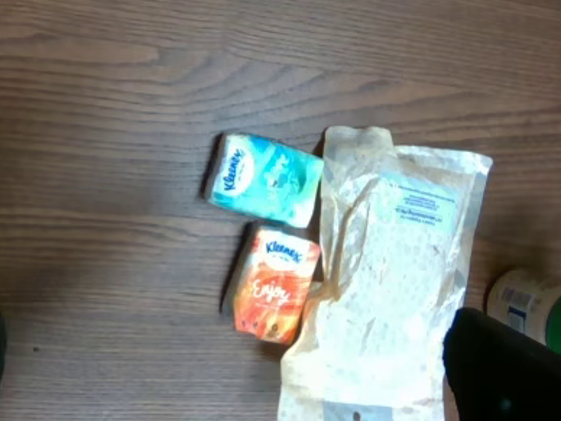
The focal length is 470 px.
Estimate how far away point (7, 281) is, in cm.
32.1
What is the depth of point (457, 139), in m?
0.392
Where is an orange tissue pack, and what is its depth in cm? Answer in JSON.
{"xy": [271, 278], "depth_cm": 33.2}
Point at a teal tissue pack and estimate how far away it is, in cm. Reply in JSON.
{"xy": [262, 184], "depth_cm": 32.7}
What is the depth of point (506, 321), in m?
0.374
